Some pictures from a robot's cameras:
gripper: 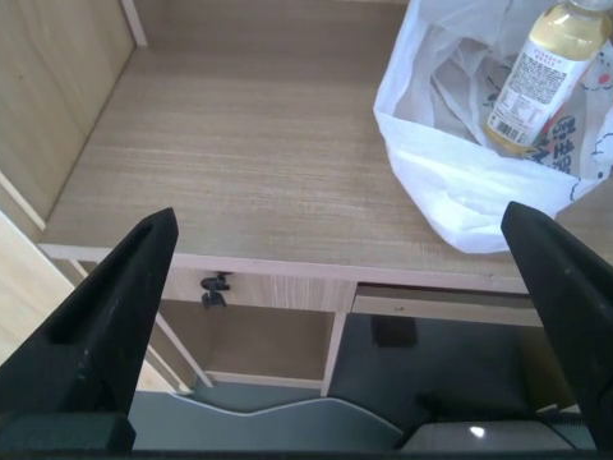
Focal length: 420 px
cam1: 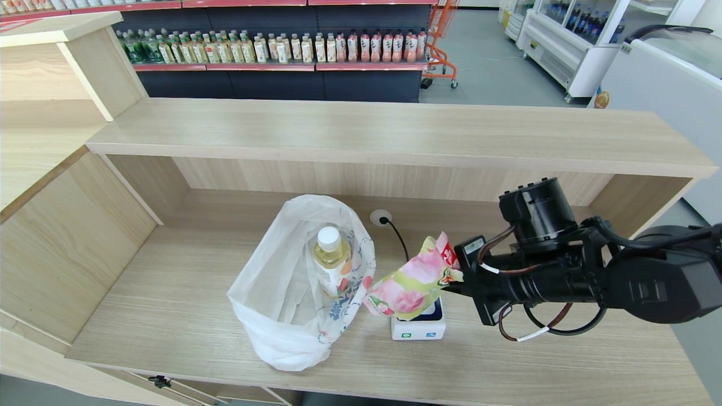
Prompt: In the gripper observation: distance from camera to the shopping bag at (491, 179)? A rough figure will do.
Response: about 36 centimetres

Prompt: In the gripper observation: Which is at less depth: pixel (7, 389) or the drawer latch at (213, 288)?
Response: pixel (7, 389)

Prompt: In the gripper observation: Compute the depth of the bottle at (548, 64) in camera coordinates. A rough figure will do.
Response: about 39 centimetres

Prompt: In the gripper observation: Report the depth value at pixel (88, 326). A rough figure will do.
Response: about 9 centimetres

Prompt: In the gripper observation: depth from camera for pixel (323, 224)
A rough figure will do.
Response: about 41 centimetres

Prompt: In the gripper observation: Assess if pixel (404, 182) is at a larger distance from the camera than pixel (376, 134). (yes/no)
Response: no

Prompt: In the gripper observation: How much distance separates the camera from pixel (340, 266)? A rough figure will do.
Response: about 39 centimetres

